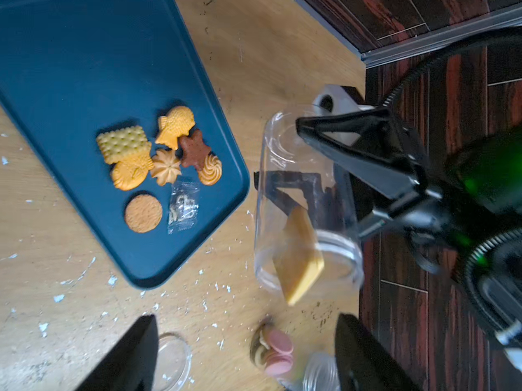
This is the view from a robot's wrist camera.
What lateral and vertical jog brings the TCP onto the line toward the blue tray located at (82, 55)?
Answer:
Left: 16.6 cm and up: 6.0 cm.
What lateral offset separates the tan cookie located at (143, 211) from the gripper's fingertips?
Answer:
Left: 11.5 cm.
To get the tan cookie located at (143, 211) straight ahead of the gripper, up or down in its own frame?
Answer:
Down.
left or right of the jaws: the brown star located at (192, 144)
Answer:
Left.
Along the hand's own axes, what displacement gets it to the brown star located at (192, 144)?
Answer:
Left: 6.3 cm, down: 4.4 cm and forward: 27.3 cm.
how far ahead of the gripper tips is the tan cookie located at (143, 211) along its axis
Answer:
Roughly 20.7 cm.
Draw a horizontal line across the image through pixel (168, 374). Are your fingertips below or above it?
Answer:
Above.
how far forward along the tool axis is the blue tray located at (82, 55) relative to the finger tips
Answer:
Roughly 24.7 cm.
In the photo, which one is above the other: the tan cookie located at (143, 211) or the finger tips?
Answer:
The tan cookie located at (143, 211).
